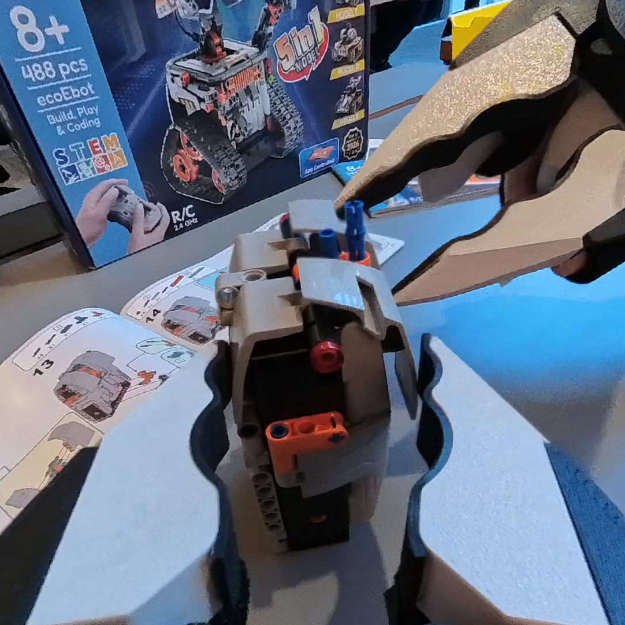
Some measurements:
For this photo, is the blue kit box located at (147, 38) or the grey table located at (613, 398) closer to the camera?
grey table
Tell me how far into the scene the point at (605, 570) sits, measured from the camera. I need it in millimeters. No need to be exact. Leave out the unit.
61
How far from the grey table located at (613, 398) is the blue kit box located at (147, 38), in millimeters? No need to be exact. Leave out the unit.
374
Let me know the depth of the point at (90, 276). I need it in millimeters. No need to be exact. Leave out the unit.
387
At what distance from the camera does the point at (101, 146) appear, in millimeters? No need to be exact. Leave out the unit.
366
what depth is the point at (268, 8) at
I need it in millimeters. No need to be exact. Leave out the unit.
408
